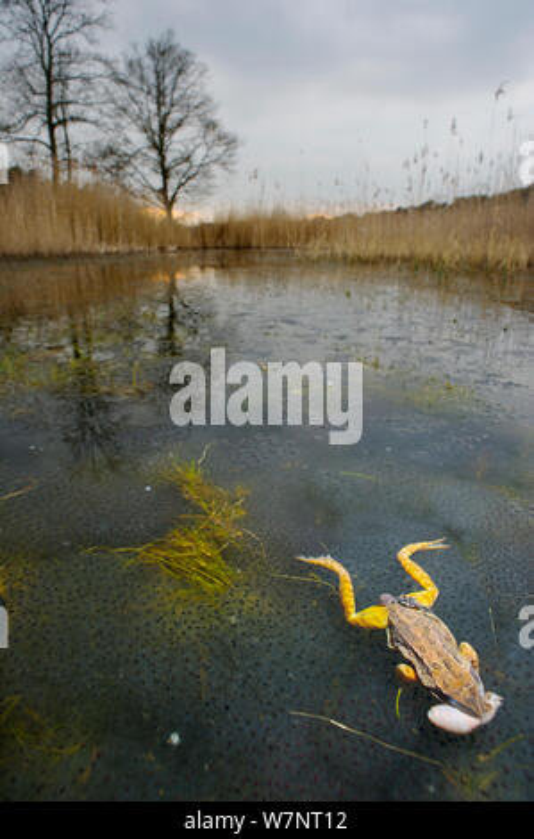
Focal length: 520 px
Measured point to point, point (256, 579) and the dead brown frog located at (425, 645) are ten centimetres apart.
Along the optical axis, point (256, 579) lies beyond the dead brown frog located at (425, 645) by six centimetres.
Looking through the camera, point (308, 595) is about thirty centimetres away.
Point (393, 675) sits twenty-six centimetres from the camera.
